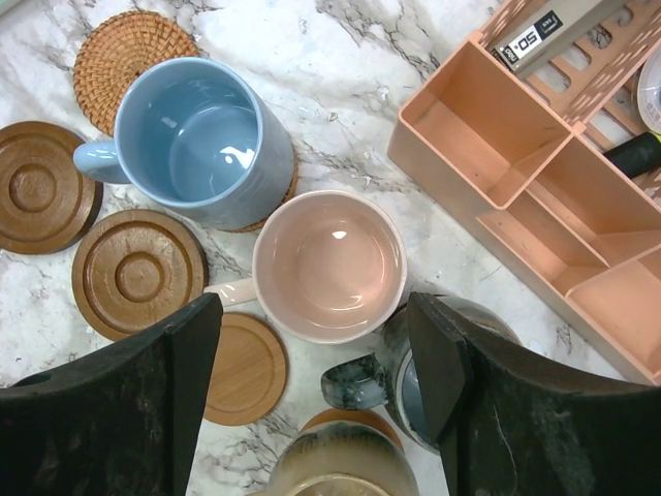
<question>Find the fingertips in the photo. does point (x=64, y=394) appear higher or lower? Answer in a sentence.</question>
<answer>In the photo, point (x=64, y=394) appears lower than the fingertips.</answer>
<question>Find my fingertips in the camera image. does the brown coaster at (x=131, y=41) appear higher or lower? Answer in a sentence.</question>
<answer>In the camera image, the brown coaster at (x=131, y=41) appears higher than the fingertips.</answer>
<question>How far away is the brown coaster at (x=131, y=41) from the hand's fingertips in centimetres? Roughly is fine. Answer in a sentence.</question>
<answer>The brown coaster at (x=131, y=41) is 31 centimetres away.</answer>
